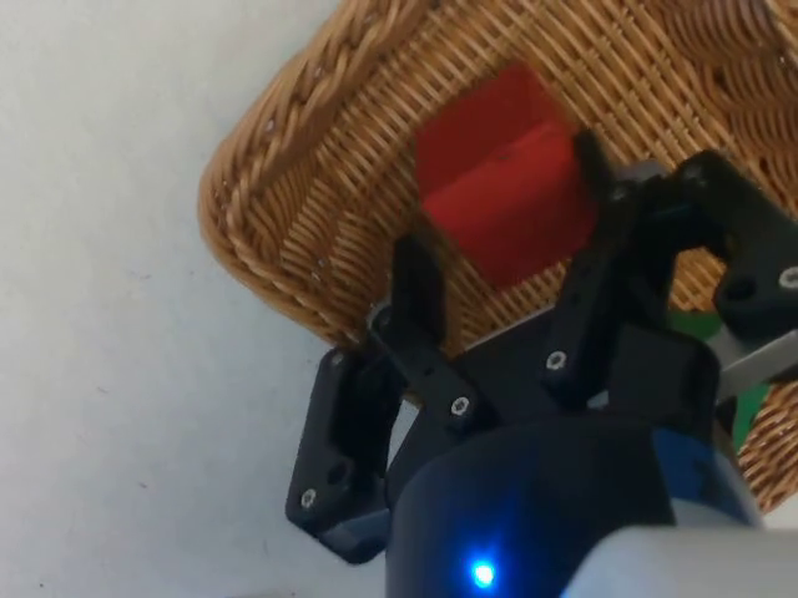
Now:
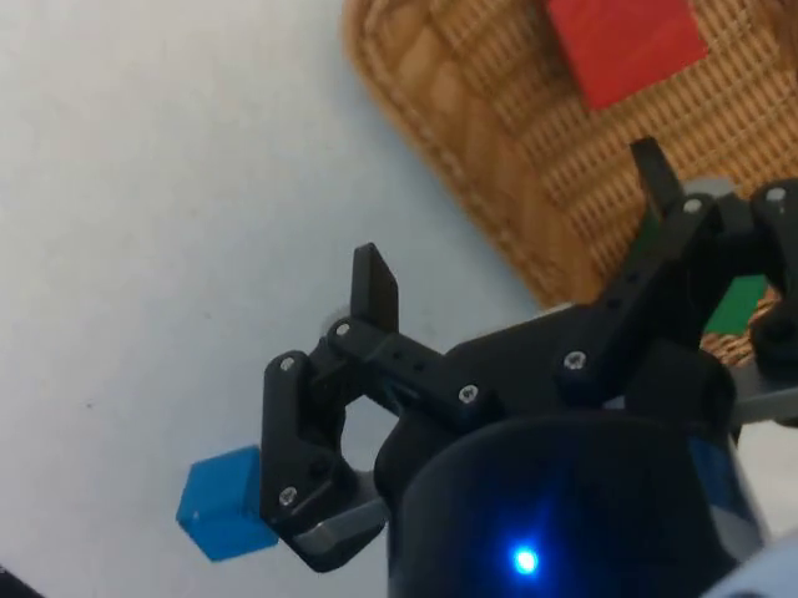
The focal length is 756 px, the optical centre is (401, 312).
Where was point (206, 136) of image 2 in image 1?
[99, 313]
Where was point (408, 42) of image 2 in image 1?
[292, 211]
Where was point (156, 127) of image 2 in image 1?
[41, 313]
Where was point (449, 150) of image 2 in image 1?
[359, 325]
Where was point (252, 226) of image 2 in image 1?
[173, 391]
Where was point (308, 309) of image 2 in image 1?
[255, 460]
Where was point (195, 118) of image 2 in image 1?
[82, 298]
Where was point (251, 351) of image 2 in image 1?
[203, 508]
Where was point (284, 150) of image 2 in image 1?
[190, 313]
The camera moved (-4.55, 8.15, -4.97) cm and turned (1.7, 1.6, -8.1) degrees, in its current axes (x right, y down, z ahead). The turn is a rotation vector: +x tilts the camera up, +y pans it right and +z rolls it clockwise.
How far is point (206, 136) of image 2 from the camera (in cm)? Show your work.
Match in image 1: (99, 313)
Lens distortion: small
Without the rotation = (99, 313) rotated by (-1.7, -1.6, 8.1) degrees = (76, 291)
Disparity in y = 291 - 136 = 155 px
Pixels from centre = 291 - 312 = -21 px
Depth = (focal length * move down - pixels from centre * move ahead) / disparity = (756 * 8.15 - (-21) * (-4.97)) / 155 = (6161.4 - 104.37) / 155 = 6057.03 / 155 = 39.1 cm
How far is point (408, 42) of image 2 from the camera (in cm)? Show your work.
Match in image 1: (292, 211)
Lens distortion: small
Without the rotation = (292, 211) rotated by (-1.7, -1.6, 8.1) degrees = (285, 217)
Disparity in y = 217 - 42 = 175 px
Pixels from centre = 217 - 312 = -95 px
Depth = (focal length * move down - pixels from centre * move ahead) / disparity = (756 * 8.15 - (-95) * (-4.97)) / 175 = (6161.4 - 472.15) / 175 = 5689.25 / 175 = 32.5 cm
